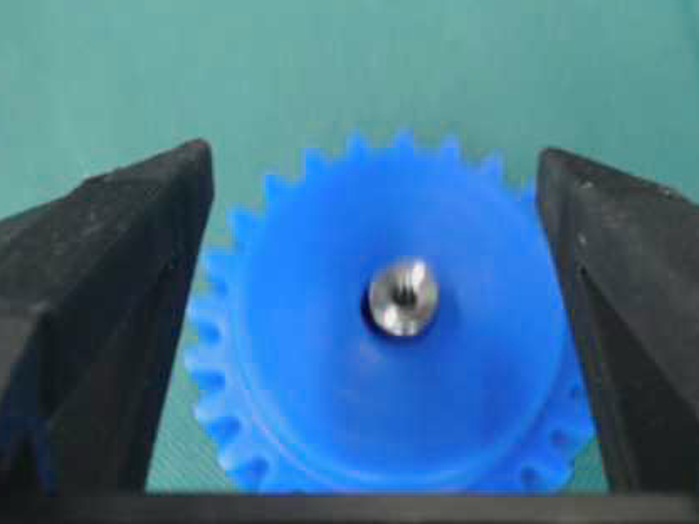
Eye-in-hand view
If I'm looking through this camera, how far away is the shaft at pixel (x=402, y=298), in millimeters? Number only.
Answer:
187
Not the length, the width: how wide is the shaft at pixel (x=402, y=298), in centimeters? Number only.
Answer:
1.2
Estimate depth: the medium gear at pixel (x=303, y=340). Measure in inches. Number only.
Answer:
7.3
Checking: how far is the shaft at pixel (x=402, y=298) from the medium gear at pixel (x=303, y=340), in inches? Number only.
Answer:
0.7
